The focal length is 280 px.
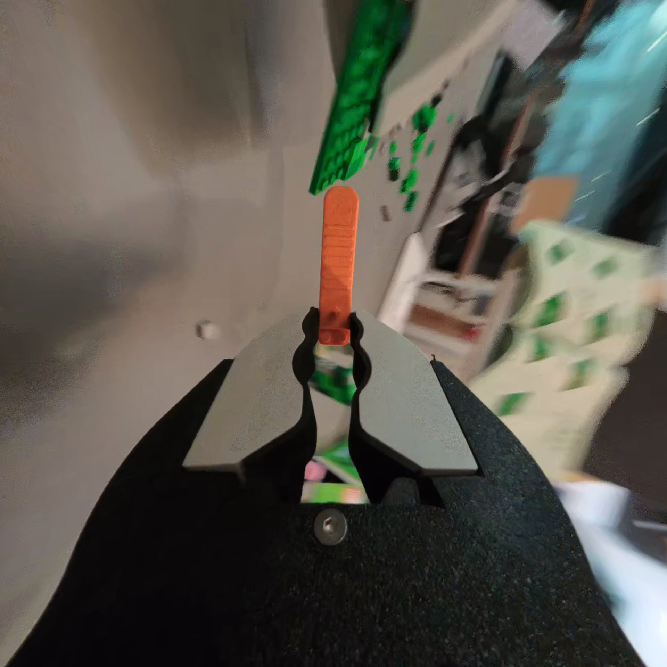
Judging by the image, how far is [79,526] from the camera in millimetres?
131

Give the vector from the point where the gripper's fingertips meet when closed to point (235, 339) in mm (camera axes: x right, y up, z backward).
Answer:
(-63, -13, -36)

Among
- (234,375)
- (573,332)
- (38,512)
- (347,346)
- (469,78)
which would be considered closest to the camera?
(234,375)

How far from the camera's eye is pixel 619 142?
11.141ft

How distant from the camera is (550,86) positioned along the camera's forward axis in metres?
3.76

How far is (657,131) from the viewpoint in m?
3.26

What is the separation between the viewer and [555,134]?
3.69 metres

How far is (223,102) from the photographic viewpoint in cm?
12.0

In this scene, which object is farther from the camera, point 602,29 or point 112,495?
point 602,29

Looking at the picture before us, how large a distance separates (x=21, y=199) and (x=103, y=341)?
0.173ft

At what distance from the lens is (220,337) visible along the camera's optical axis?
168 mm

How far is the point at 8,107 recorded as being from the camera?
0.07 m

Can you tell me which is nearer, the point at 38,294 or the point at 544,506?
the point at 544,506

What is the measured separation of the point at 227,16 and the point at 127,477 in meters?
0.16

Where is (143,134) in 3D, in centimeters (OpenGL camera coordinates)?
(-6.8, 7.1, -10.0)

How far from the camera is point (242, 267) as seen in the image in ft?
0.54

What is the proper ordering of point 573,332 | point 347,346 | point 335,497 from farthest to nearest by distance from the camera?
point 573,332 > point 335,497 > point 347,346

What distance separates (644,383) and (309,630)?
1.935ft

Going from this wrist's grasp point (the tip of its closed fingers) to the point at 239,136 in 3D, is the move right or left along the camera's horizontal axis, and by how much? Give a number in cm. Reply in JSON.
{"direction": "left", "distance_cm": 4.5}

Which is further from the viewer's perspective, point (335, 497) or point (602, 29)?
point (602, 29)

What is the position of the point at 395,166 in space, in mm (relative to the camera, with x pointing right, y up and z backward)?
(63, 169, -283)

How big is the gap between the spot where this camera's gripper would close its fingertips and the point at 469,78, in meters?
0.51

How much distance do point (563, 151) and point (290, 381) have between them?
5.21m

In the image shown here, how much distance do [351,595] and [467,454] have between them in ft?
0.13

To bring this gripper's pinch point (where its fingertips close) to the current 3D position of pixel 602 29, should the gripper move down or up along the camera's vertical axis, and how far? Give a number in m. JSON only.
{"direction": "up", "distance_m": 3.881}

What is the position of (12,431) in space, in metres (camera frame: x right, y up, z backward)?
(-0.113, -0.035, -0.098)

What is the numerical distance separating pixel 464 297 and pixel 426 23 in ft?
9.60
